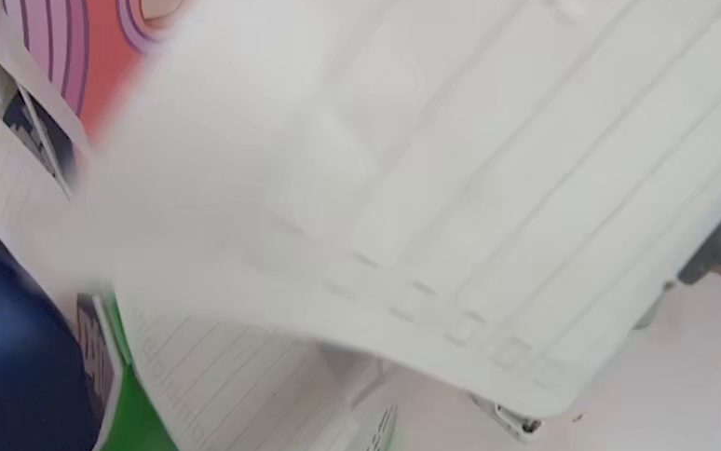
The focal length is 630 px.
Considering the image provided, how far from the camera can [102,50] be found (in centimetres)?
70.7

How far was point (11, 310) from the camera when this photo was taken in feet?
1.23

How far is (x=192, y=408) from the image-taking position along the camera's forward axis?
9.56 inches

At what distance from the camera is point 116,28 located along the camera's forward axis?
0.71 m

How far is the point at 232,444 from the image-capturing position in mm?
255
